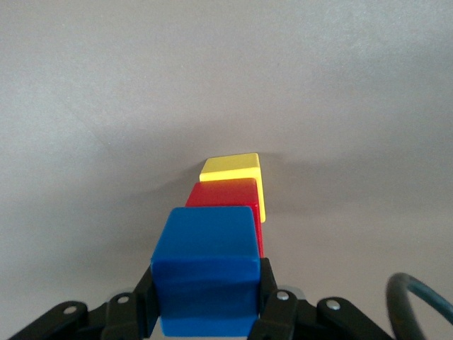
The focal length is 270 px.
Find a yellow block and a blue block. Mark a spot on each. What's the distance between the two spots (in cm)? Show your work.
Yellow block: at (243, 166), depth ≈ 22.6 cm
Blue block: at (205, 260), depth ≈ 12.6 cm
Difference across the image ≈ 5.0 cm
Depth difference = 22.6 − 12.6 = 10.0 cm
Total distance = √(difference across the image² + depth difference²) = √(5.0² + 10.0²) = 11.2 cm
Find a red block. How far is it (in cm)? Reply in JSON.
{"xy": [227, 193], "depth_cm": 19.4}
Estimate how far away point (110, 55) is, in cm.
24.1
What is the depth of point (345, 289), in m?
0.304
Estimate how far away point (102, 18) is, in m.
0.231
